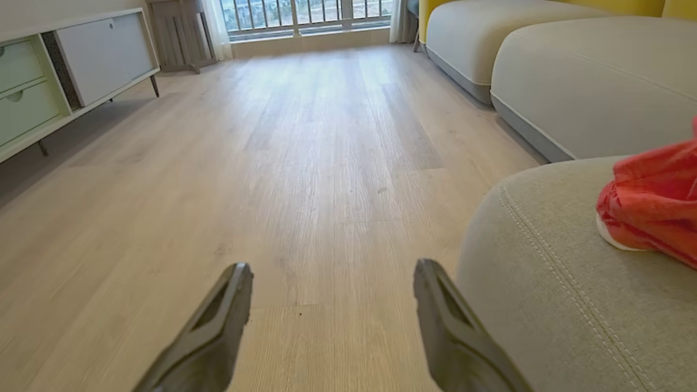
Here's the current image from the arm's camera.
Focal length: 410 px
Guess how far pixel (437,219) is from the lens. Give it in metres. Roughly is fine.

roughly 1.08 metres

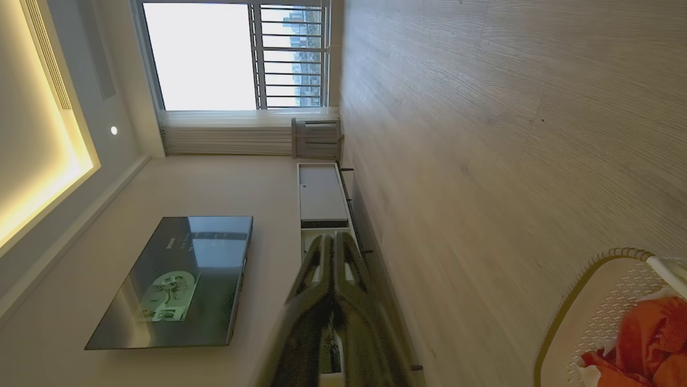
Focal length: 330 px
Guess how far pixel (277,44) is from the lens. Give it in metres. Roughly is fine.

roughly 4.01 metres

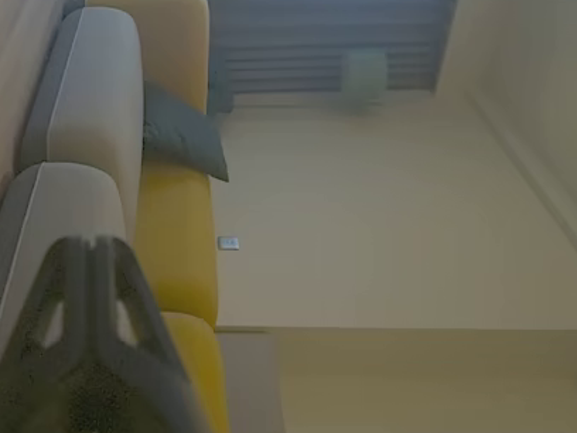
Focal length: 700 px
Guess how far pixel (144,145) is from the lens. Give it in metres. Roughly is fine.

roughly 2.90 metres

